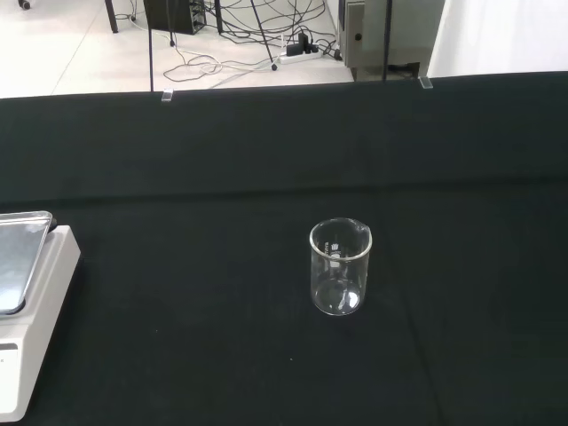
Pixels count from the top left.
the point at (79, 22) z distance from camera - 3088 mm
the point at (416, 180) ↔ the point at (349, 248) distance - 254 mm
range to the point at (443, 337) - 605 mm
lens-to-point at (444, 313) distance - 630 mm
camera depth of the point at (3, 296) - 571 mm
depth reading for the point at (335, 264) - 576 mm
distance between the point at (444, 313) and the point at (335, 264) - 154 mm
